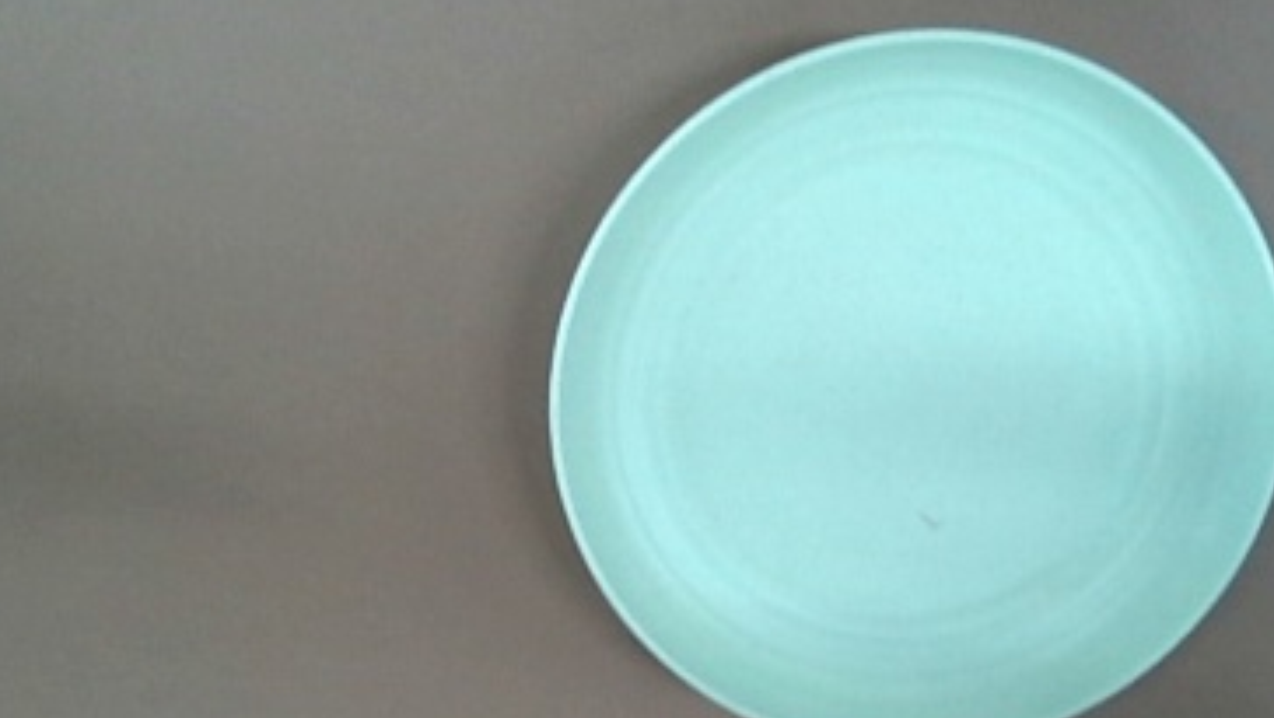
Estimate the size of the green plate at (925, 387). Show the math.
Actual size ≈ 22.5 cm
Opposite edges: (585, 561), (1258, 224)
Size in the image = √((1258 − 585)² + (561 − 224)²) = 753 px
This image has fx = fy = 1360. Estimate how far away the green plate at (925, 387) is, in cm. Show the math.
Distance from the camera = focal length × actual size / size in the image = 1360 × 22.5 / 753 = 40.6 cm
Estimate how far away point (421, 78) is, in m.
0.404
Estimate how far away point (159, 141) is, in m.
0.411
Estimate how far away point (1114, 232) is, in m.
0.407
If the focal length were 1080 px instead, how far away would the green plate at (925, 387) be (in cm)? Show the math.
Distance from the camera = focal length × actual size / size in the image = 1080 × 22.5 / 753 = 32.3 cm
